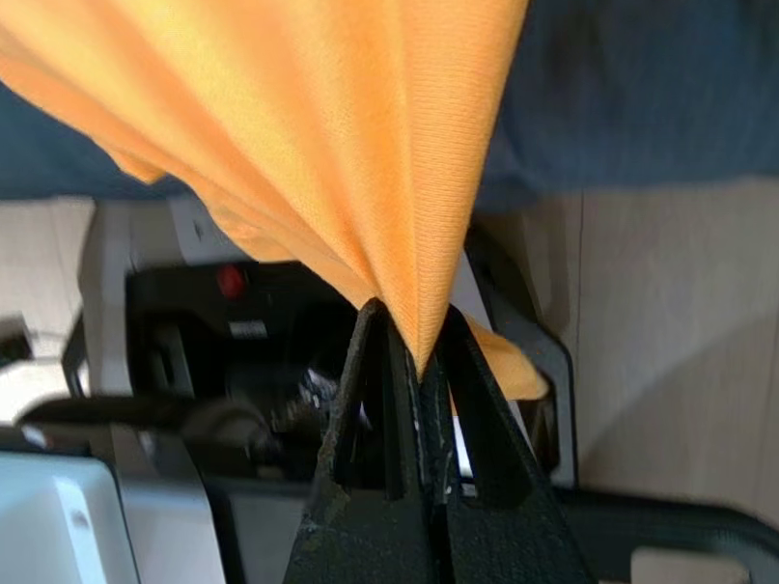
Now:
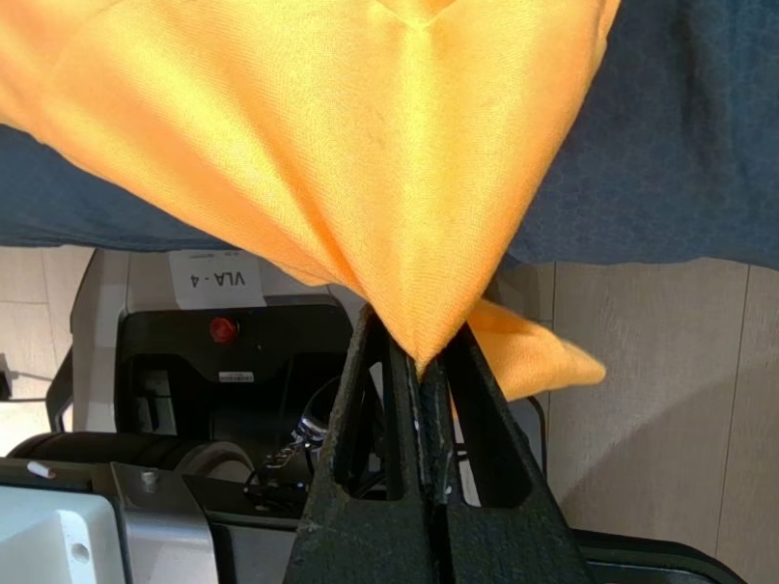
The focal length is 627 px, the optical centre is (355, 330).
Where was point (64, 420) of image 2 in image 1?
[80, 379]
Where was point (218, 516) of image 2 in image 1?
[218, 483]
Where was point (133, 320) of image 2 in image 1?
[140, 276]
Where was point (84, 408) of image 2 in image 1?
[98, 367]
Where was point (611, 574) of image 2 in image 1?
[645, 539]
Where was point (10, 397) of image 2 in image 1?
[31, 355]
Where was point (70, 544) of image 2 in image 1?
[69, 514]
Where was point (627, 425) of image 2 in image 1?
[661, 364]
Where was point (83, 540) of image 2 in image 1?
[81, 509]
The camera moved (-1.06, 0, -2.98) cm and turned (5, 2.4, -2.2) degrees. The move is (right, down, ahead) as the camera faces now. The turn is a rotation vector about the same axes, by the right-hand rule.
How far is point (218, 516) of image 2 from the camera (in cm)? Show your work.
Match in image 1: (218, 483)
Lens distortion: small
Corrected for the turn = (218, 483) rotated by (-5, -2.4, 2.2) degrees = (179, 538)
Shift in x = 179 - 218 = -39 px
Pixels from centre = 179 - 355 = -176 px
Depth = (focal length * move right - pixels from centre * move ahead) / shift = (627 * (-1.06) - (-176) * (-2.98)) / (-39) = (-664.62 - 524.48) / (-39) = -1189.1 / (-39) = 30.5 cm
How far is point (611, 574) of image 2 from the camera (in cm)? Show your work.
Match in image 1: (645, 539)
Lens distortion: small
Corrected for the turn = (645, 539) rotated by (-5, -2.4, 2.2) degrees = (614, 608)
Shift in y = 608 - 574 = 34 px
Pixels from centre = 608 - 330 = 278 px
Depth = (focal length * move down - pixels from centre * move ahead) / shift = (627 * 0 - 278 * (-2.98)) / 34 = (0 - (-828.44)) / 34 = 828.44 / 34 = 24.4 cm
